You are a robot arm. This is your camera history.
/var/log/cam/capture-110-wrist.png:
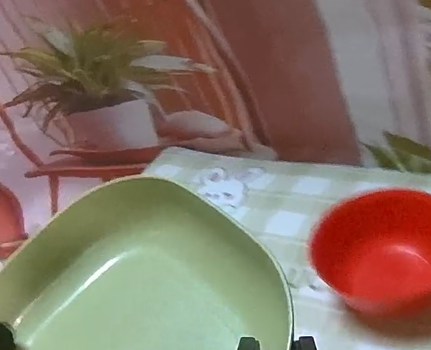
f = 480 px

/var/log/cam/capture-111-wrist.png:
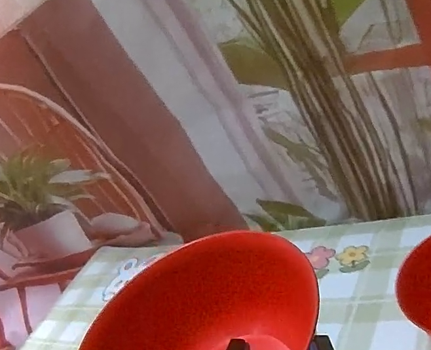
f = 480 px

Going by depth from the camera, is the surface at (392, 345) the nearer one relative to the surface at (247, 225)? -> yep
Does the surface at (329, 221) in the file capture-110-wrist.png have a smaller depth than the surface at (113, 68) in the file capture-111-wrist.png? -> yep
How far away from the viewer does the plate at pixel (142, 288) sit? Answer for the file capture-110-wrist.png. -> 19.8 centimeters
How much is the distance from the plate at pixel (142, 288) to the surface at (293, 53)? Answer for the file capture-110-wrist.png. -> 35.9 centimeters
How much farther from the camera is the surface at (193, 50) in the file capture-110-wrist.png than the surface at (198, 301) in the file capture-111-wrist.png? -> 33.2 centimeters
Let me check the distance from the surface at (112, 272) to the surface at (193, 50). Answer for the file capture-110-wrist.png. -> 37.8 centimeters
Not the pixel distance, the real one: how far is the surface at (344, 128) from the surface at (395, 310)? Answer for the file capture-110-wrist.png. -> 26.1 centimeters
